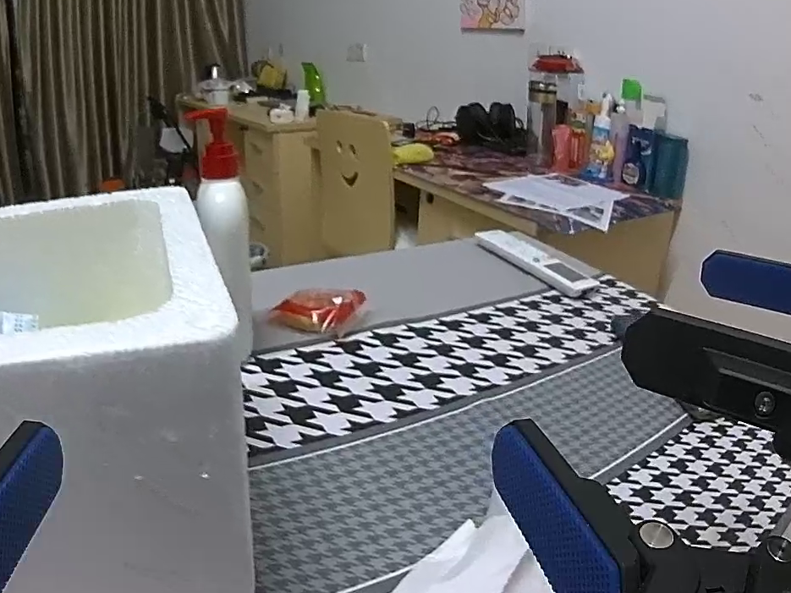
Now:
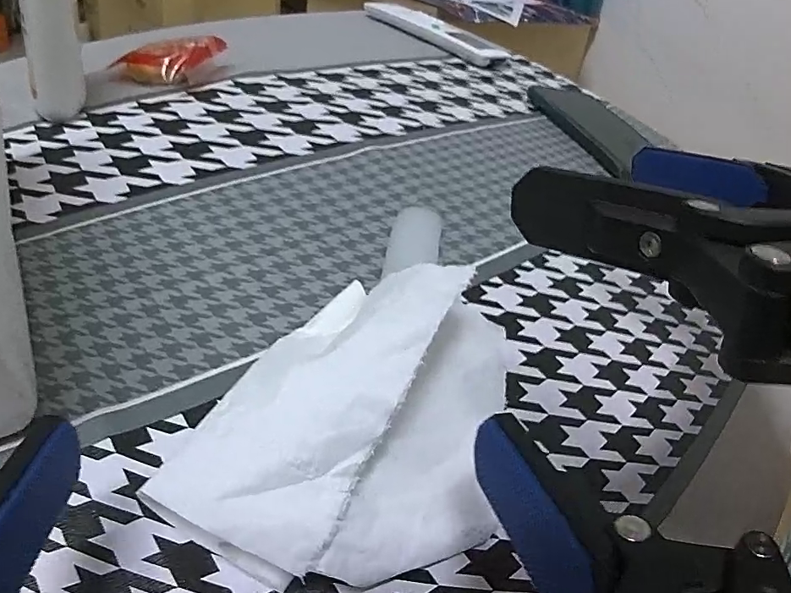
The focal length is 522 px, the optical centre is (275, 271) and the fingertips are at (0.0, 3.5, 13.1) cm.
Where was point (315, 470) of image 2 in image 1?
out of view
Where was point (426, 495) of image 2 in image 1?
out of view
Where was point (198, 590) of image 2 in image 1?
out of view
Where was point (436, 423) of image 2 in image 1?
out of view
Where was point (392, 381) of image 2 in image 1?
out of view
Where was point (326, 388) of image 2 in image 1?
out of view
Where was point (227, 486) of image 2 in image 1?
out of view
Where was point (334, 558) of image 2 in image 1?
out of view
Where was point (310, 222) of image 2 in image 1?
[437, 471]
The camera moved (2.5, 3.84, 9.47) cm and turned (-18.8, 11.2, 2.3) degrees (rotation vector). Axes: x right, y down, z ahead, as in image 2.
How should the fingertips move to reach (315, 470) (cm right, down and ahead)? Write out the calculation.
Same point in image 1: out of view, so can't triangulate
Depth ≈ 11.8 cm
Right of the camera ≈ 0.9 cm
Down from the camera ≈ 4.8 cm
Offset = (right, down, depth) − fingertips = (0.9, 4.8, 11.8) − (0.0, 3.5, 13.1) = (0.9, 1.3, -1.3) cm
If I closed now, would that point be between the fingertips? yes
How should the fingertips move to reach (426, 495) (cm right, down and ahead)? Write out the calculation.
Same point in image 1: out of view, so can't triangulate
Depth ≈ 13.0 cm
Right of the camera ≈ 4.2 cm
Down from the camera ≈ 6.2 cm
Offset = (right, down, depth) − fingertips = (4.2, 6.2, 13.0) − (0.0, 3.5, 13.1) = (4.2, 2.7, -0.1) cm
If I closed now, would that point be between the fingertips? no
